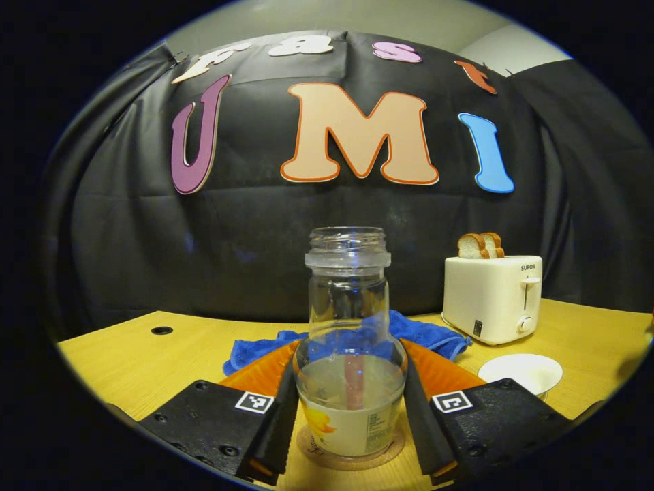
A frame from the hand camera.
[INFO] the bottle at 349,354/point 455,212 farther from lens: point 455,212
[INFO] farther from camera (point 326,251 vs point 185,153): point 185,153
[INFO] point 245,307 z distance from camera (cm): 45.1
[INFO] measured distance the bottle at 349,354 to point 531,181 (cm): 70.5
